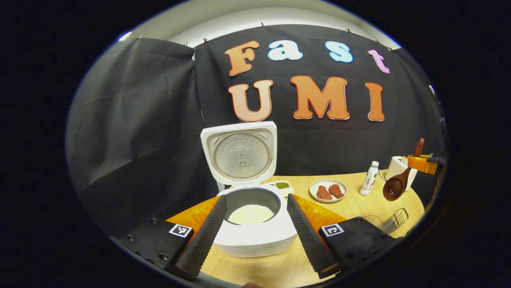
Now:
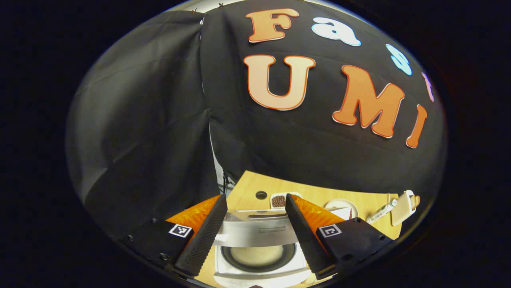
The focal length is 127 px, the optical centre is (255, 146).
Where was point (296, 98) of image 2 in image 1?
[266, 110]
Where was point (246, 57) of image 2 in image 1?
[229, 88]
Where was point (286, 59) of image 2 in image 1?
[254, 84]
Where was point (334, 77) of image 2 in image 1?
[287, 87]
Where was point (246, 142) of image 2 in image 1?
hidden
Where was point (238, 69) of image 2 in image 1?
[225, 97]
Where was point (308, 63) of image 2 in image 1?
[268, 83]
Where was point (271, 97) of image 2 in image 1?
[250, 114]
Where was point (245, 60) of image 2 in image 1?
[229, 90]
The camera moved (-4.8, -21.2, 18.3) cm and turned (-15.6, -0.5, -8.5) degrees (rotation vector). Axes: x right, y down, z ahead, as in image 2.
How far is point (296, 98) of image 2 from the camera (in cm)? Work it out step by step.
In image 1: (266, 110)
Lens distortion: too large to triangulate
Depth by eye ≈ 50.6 cm
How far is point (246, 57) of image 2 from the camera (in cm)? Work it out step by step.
In image 1: (229, 88)
Lens distortion: too large to triangulate
Depth by eye ≈ 49.9 cm
